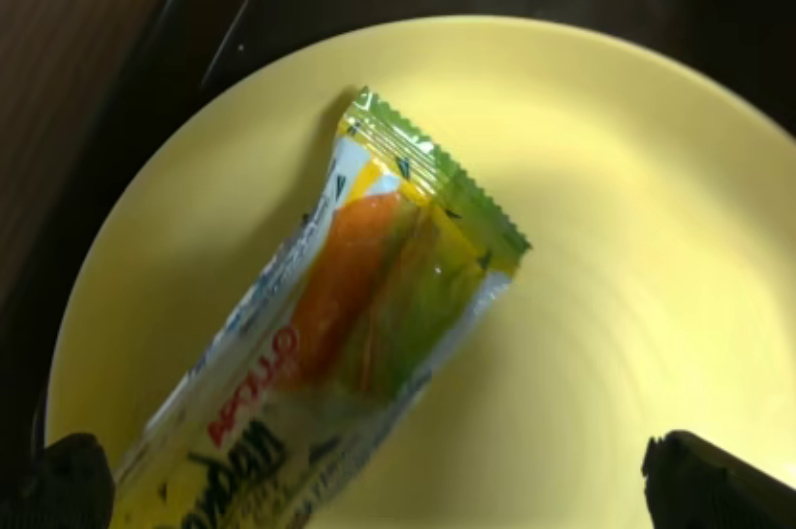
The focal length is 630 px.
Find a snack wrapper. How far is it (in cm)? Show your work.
Location: (376, 286)
Opposite edges: (221, 331), (386, 436)
Apparent size = sqrt((386 - 221)^2 + (436 - 331)^2) = 196 px
Physical size: about 4.5 cm
Depth = focal length * physical size / apparent size = 630 * 4.5 / 196 = 14.5 cm
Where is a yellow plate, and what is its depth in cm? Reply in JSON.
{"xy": [704, 313], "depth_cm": 13.7}
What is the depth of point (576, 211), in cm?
14.2
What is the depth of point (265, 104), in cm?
13.9
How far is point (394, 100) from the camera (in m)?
0.14
